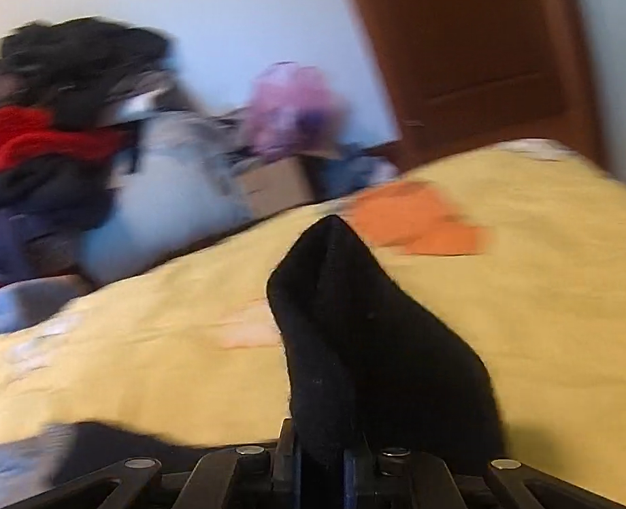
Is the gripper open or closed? Closed on black fabric.
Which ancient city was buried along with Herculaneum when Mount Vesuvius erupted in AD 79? Pompeii was buried along with Herculaneum in that eruption.
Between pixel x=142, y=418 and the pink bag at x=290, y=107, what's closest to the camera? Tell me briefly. Pixel x=142, y=418, by the look of it.
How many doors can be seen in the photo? One door.
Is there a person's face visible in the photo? No, there isn't.
